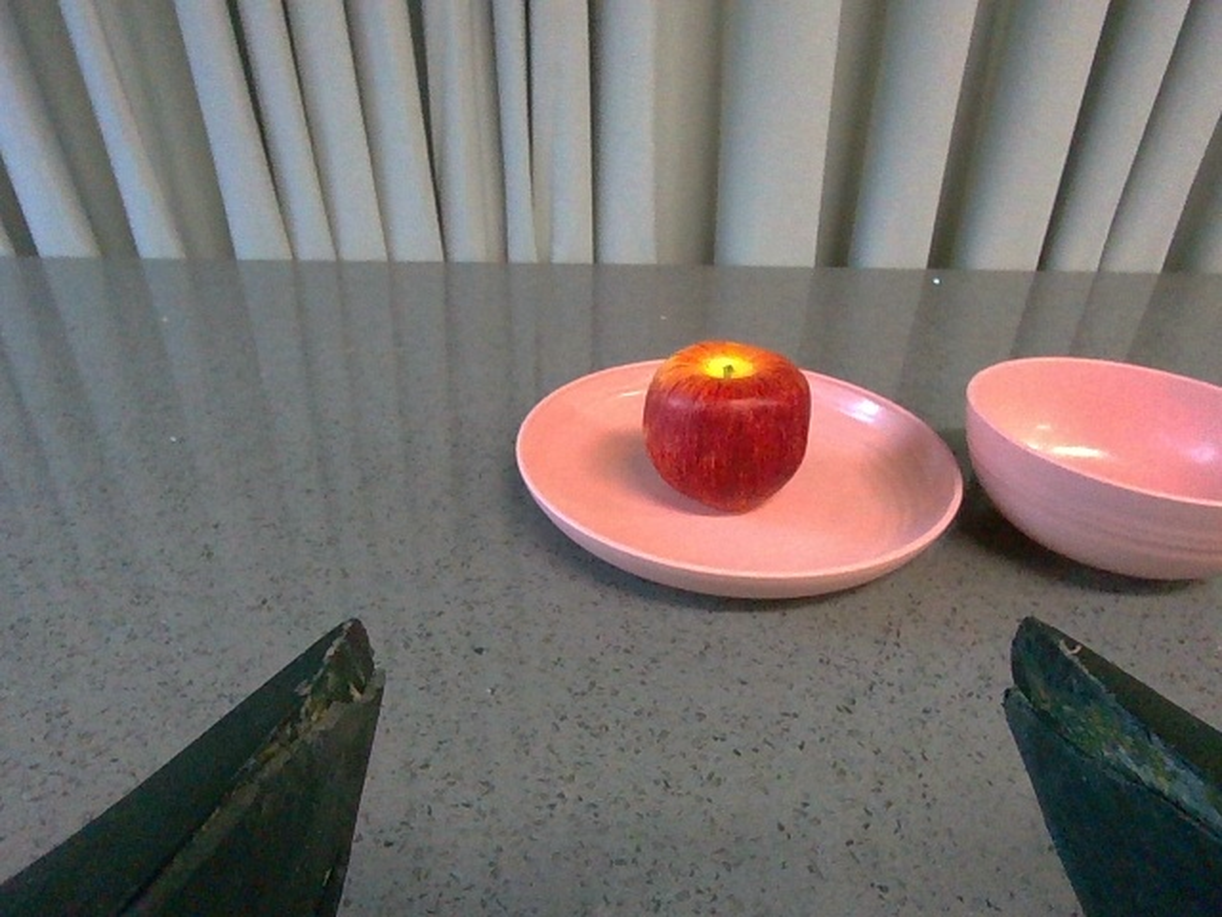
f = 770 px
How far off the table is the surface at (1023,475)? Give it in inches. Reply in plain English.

It's 1.7 inches up.

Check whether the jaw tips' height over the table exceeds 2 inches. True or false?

true

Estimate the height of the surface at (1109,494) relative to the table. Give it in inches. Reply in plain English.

It's 1.9 inches up.

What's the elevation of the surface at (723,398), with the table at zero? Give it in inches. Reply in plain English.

It's 2.5 inches up.

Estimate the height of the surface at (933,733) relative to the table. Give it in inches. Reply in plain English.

It's 0.0 inches up.

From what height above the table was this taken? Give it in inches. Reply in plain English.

It's 7.3 inches up.

